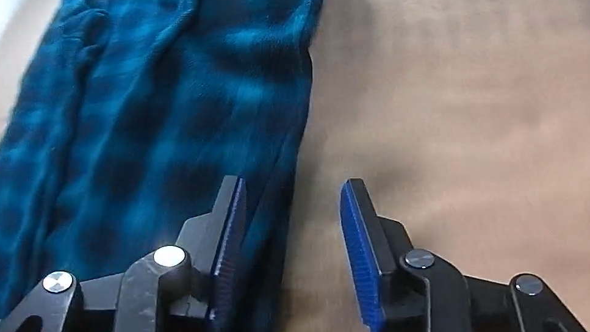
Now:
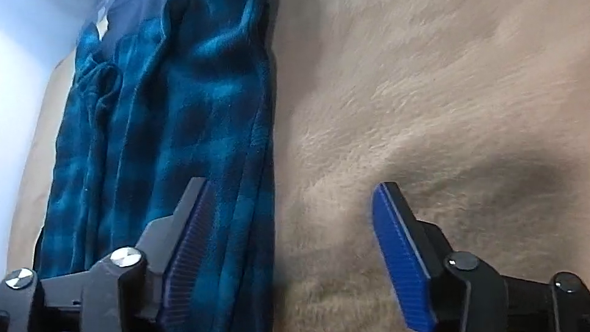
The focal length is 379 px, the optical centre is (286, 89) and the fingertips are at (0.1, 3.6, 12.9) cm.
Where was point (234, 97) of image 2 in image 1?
[263, 104]
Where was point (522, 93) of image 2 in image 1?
[556, 192]
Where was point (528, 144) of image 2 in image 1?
[553, 240]
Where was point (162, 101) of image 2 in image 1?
[171, 80]
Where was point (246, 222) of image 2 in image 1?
[258, 245]
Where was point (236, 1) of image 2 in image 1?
out of view
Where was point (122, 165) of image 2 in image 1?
[109, 137]
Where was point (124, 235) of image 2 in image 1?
[96, 218]
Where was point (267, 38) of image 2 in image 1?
[309, 51]
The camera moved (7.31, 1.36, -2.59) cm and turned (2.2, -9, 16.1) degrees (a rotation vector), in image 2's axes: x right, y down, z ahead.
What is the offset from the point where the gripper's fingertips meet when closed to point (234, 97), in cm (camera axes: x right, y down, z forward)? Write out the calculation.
In image 1: (263, 104)
Lens distortion: small
Without the rotation = (263, 104) rotated by (-2.2, 9, -16.1) degrees = (329, 116)
Parallax in x = 329 - 234 = 95 px
Pixels from centre = 329 - 286 = 43 px
Depth = (focal length × move right - pixels from centre × move ahead) / parallax = (379 × 7.31 - 43 × (-2.59)) / 95 = (2770.49 - (-111.37)) / 95 = 2881.86 / 95 = 30.3 cm
Right of the camera = (x - centre x) × depth / focal length = (234 - 286) × 30.3 / 379 = -4.2 cm
Down from the camera = (y - centre y) × depth / focal length = (97 - 89) × 30.3 / 379 = 0.6 cm
Offset = (right, down, depth) - fingertips = (-4.2, 0.6, 30.3) - (0.1, 3.6, 12.9) = (-4.3, -3.0, 17.4) cm
Would closing now pinch that exact spot? no
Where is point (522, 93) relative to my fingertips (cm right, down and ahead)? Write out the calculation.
In image 1: (556, 192)
Lens distortion: too large to triangulate
Estimated depth ≈ 17.9 cm
Right of the camera ≈ 13.0 cm
Down from the camera ≈ 0.2 cm
Offset = (right, down, depth) - fingertips = (13.0, 0.2, 17.9) - (0.1, 3.6, 12.9) = (12.9, -3.4, 5.0) cm
Would closing now pinch that exact spot? no
